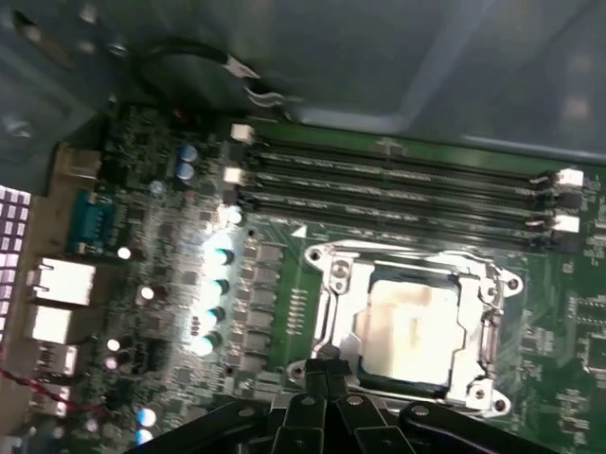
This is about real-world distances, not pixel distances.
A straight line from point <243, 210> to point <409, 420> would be 11.6 cm long.
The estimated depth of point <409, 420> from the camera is 10.8 cm.
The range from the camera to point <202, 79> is 15.7 cm.
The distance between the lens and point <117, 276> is 17.8 cm.
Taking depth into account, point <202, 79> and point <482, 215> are 14.2 cm apart.
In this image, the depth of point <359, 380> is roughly 17.0 cm.
